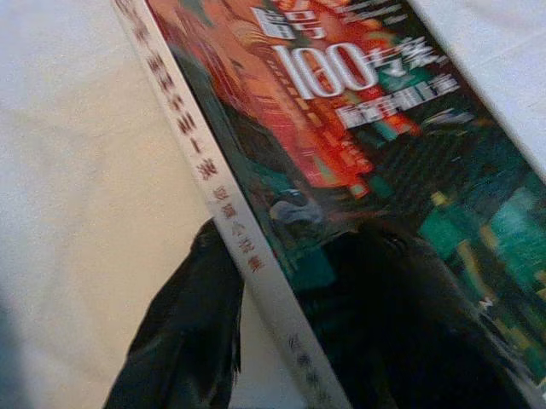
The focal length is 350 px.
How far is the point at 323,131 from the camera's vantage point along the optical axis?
0.111 metres

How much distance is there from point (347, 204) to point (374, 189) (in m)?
0.015

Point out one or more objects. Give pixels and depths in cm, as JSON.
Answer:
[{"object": "book", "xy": [358, 153], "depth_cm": 11.2}]

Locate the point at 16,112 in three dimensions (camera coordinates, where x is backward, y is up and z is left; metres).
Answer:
(-0.149, 0.040, 0.112)

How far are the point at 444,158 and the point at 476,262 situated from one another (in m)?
0.036

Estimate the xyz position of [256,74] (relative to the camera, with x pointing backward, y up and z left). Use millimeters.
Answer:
(-113, 43, 7)

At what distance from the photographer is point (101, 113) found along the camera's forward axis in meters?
0.145

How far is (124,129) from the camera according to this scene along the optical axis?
142mm

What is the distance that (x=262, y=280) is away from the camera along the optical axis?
2.68 inches

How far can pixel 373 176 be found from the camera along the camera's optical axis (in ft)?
0.362

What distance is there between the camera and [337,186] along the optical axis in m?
0.101

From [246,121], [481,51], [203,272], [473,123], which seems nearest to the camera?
[203,272]

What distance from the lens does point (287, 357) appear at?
0.070 metres

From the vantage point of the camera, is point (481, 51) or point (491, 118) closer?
point (491, 118)

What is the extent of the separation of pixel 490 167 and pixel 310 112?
0.061 m

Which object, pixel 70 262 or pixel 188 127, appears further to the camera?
pixel 70 262

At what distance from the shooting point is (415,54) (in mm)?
131

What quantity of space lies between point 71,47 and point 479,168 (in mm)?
178
